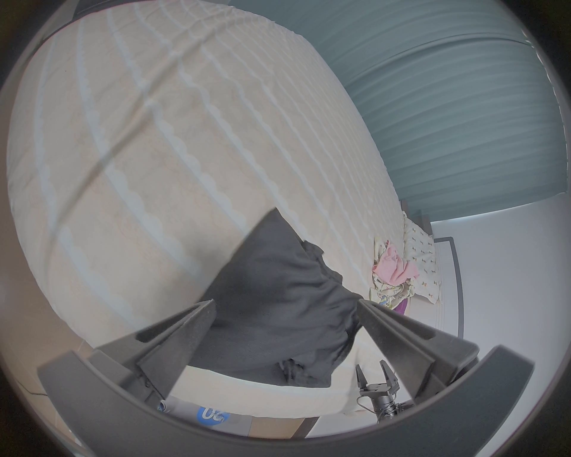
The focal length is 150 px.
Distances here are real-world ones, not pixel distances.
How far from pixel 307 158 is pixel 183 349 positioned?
1.120 ft

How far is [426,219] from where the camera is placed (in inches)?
52.87

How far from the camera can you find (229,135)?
193mm

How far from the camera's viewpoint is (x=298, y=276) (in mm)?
209

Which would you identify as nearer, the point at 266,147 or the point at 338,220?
the point at 266,147

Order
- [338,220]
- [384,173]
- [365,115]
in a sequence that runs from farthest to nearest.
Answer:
[365,115], [384,173], [338,220]

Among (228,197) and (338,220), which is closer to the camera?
(228,197)

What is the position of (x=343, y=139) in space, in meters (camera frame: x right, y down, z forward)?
(0.210, -0.322, 0.486)

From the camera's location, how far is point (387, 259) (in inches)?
18.74

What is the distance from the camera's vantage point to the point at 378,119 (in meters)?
1.063

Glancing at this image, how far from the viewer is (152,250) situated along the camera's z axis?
118 millimetres

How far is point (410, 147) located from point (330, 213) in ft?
4.792

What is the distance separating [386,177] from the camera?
0.942 meters

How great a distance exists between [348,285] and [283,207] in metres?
0.249

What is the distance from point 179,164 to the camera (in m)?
0.146

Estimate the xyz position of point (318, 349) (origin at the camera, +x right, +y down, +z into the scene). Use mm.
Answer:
(58, 206, 218)

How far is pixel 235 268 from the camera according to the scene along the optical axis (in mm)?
163

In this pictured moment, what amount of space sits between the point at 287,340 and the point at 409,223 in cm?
145.6

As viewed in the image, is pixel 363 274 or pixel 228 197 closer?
pixel 228 197

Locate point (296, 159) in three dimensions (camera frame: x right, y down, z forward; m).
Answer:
(0.021, -0.134, 0.282)

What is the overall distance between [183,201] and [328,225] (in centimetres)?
26.4

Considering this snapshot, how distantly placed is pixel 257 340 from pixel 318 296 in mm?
116

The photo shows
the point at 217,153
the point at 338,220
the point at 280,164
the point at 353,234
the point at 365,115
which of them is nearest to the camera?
the point at 217,153
